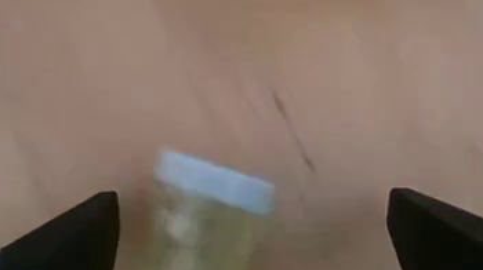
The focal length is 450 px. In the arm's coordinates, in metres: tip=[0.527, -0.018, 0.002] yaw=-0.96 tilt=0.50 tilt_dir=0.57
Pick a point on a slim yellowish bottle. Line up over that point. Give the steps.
Slim yellowish bottle: pixel (191, 267)
Where the gripper would land: (259, 211)
Gap right in the picture ≈ -0.016 m
Gap up in the picture ≈ -0.014 m
Picture right, in the arm's axes = (cos(yaw), sin(yaw)) = (cos(-0.96), sin(-0.96)) = (0.574, -0.819)
Picture up, in the arm's axes = (-sin(yaw), cos(yaw)) = (0.819, 0.574)
Move = gap right · picture right + gap up · picture up = -0.016 · (0.574, -0.819) + (-0.014) · (0.819, 0.574) = (-0.021, 0.005) m
Goal = tip + move = (0.527, -0.018) + (-0.021, 0.005) = (0.506, -0.013) m
Distance to move = √((-0.021)² + 0.005²) = 0.022 m
Already lined up (within 0.02 m)? 0.022 ≥ 0.02, so no
